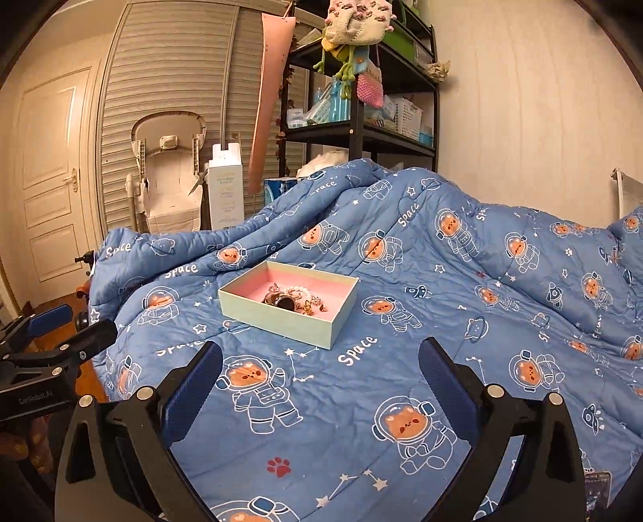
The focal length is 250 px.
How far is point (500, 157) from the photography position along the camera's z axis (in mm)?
990

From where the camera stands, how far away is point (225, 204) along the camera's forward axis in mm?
740

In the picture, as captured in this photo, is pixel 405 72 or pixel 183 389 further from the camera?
pixel 405 72

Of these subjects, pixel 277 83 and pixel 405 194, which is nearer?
pixel 405 194

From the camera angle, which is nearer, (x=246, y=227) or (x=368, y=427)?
(x=368, y=427)

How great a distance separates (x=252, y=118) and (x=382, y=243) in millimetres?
1583

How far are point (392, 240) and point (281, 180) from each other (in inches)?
16.45

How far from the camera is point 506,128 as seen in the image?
89.3cm

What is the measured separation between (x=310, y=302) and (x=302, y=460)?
0.299 metres

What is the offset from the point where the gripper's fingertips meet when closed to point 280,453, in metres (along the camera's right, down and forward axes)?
(-0.039, 0.132, 0.049)

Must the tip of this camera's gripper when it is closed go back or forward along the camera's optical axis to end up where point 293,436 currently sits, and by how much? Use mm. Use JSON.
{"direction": "forward", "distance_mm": 71}

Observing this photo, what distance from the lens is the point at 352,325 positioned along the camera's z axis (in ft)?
1.282

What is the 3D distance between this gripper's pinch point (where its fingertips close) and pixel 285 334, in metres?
0.239

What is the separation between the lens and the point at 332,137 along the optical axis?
0.948 meters

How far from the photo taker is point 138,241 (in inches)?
15.99

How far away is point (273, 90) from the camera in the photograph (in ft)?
2.824

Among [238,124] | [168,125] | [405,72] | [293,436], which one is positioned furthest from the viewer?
[238,124]

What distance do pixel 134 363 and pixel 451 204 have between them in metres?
0.698

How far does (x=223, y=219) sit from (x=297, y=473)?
29.57 inches

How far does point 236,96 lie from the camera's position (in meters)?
1.359

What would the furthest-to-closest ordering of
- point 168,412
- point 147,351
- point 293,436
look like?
1. point 147,351
2. point 293,436
3. point 168,412

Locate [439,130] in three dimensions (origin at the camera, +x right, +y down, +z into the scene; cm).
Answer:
(72.9, -86.6, 121.2)

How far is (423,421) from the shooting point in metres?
0.221

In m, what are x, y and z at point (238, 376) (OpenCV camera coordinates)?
(-0.101, 0.131, 0.272)

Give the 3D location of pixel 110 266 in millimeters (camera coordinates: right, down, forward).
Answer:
(-428, -10, 365)

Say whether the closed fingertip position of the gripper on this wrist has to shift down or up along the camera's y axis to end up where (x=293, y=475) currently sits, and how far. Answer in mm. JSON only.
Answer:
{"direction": "down", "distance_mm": 141}

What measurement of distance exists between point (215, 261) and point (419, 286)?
17.65 inches
